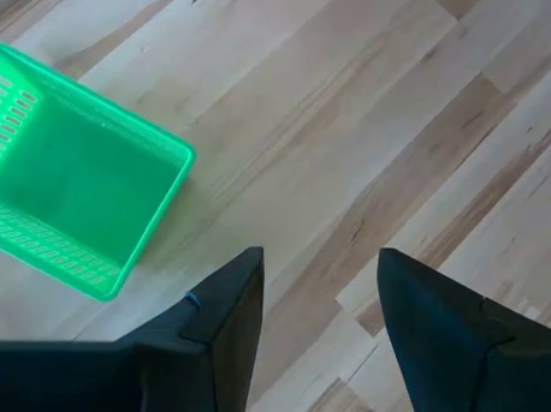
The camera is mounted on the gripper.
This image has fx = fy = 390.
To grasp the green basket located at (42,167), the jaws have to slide left.
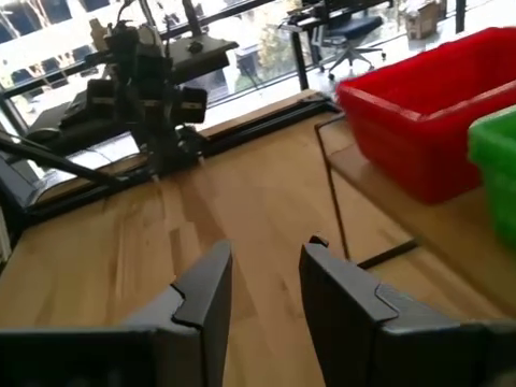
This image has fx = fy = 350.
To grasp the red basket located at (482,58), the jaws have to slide right.
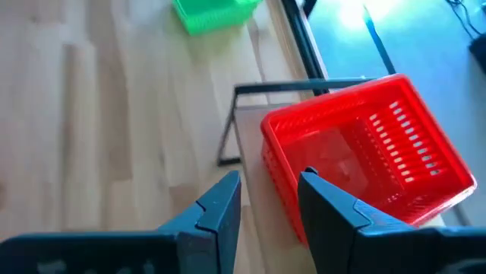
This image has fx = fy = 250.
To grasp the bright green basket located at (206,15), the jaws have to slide left.
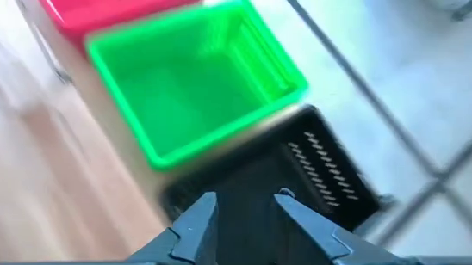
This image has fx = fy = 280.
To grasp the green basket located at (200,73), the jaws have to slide left.
